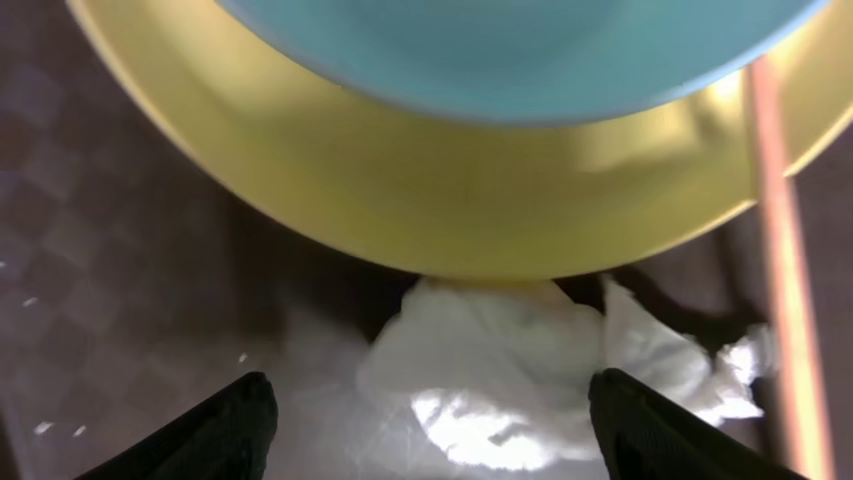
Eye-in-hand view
How far am I from the plate near (445, 199), measured at the fingertips? (in cm) Number only. 4.5
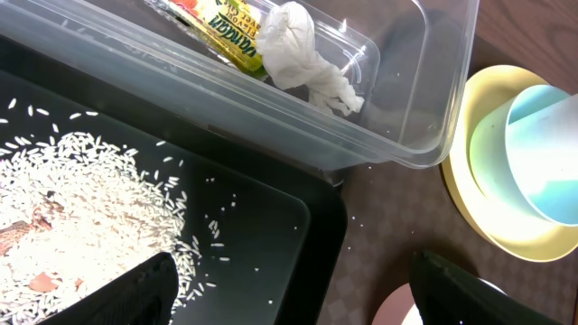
How far am I from the black tray near (285, 199), measured at the fingertips? (in cm) Number only. 12.0
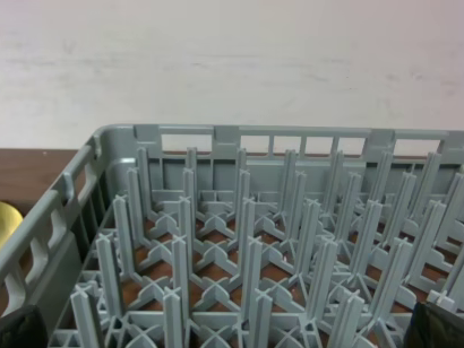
How far am I from the large grey plastic rack near (251, 260), measured at the fingertips? (in cm) Number only. 17.4
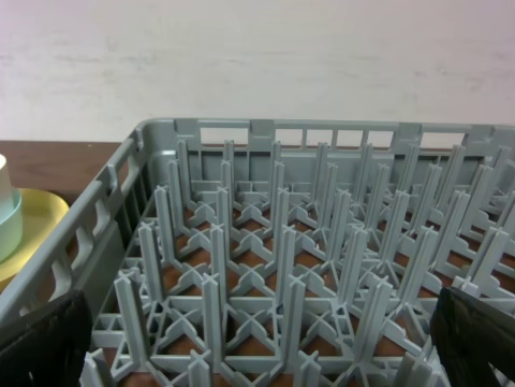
How far am I from the plate near (45, 208), measured at the fingertips? (in cm) Number only. 41.0
